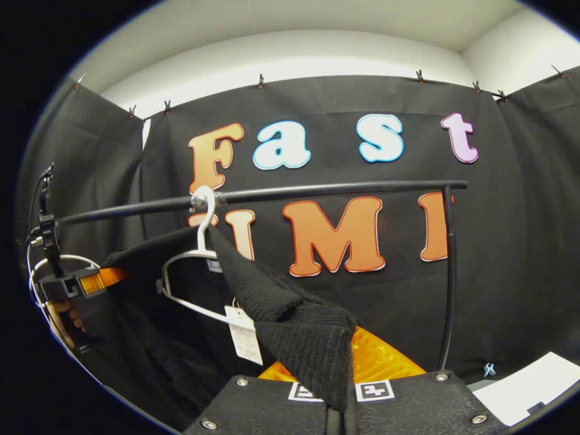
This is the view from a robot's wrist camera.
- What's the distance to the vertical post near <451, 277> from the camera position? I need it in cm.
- The vertical post near <451, 277> sits about 32.9 centimetres away.
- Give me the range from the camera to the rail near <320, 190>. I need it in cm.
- 31.8 centimetres or so.
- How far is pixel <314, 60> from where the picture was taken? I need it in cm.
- Maybe 96.3 centimetres.
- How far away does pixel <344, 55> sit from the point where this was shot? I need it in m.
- Close to 0.963 metres.
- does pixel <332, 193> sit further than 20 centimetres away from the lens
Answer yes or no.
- Yes.
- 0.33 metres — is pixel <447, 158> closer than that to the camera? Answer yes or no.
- No.
